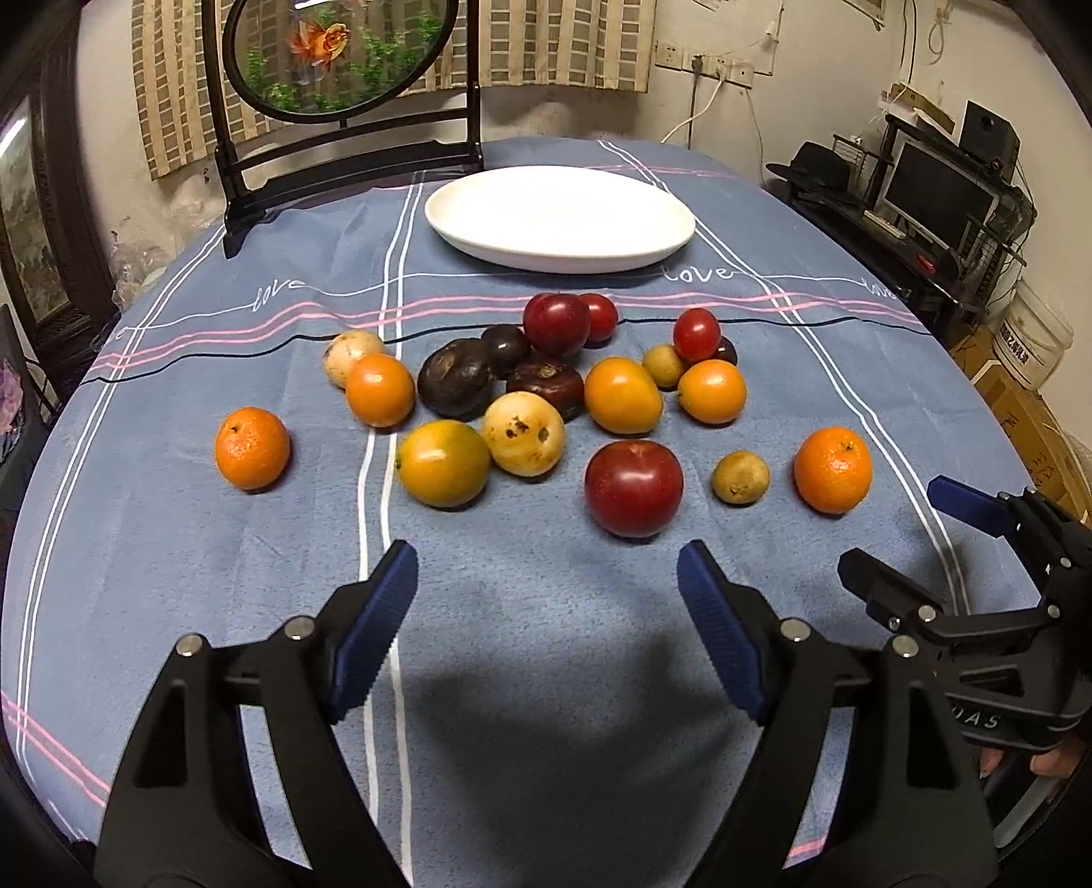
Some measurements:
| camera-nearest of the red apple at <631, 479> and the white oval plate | the red apple |
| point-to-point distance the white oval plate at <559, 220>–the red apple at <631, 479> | 0.322 meters |
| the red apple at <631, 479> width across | 0.040 meters |
